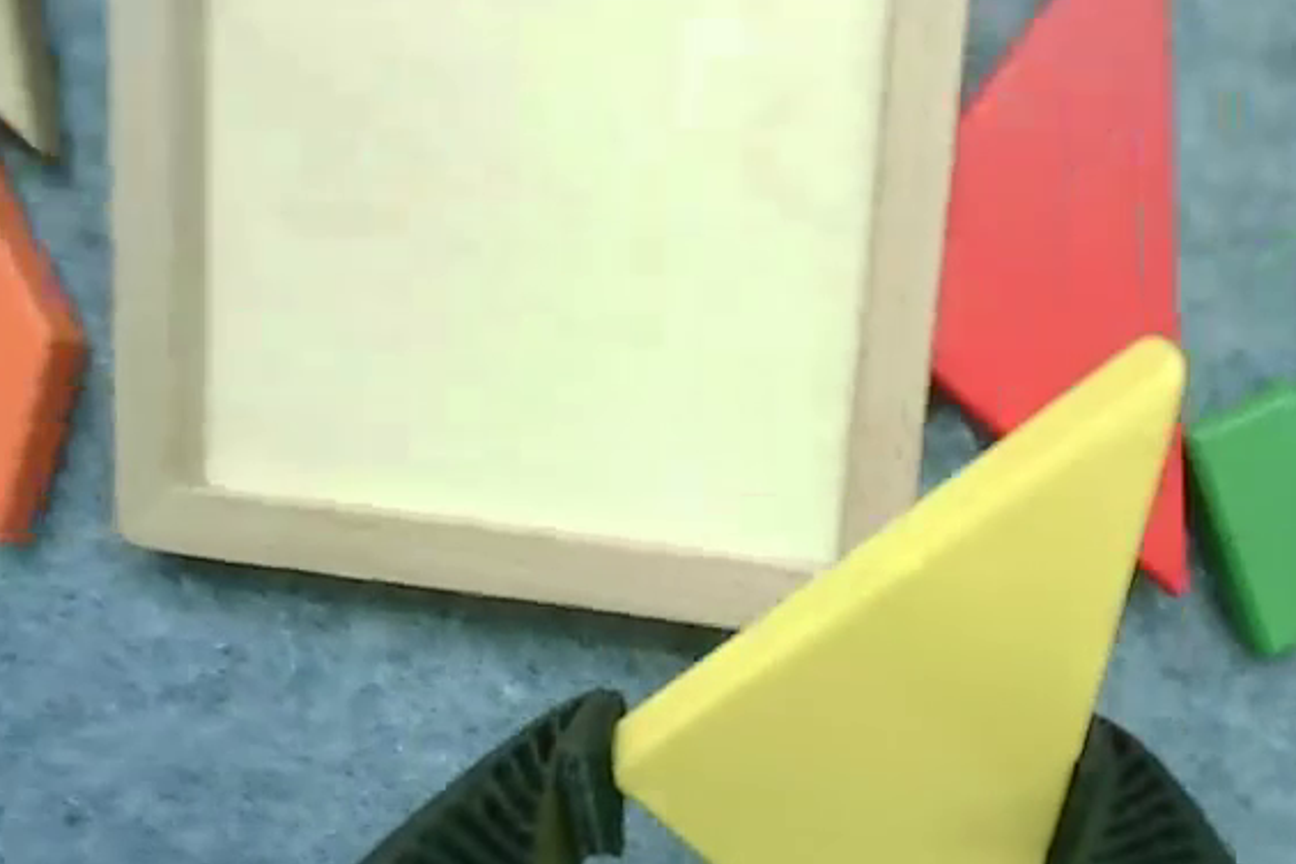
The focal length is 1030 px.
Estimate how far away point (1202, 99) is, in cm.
14.9
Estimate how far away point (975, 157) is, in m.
0.148
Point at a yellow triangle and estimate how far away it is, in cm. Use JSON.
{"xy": [865, 761], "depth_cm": 10.9}
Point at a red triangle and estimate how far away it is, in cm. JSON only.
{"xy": [1062, 228], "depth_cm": 14.9}
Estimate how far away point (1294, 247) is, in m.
0.150
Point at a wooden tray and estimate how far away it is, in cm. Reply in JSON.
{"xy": [527, 290], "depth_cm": 15.6}
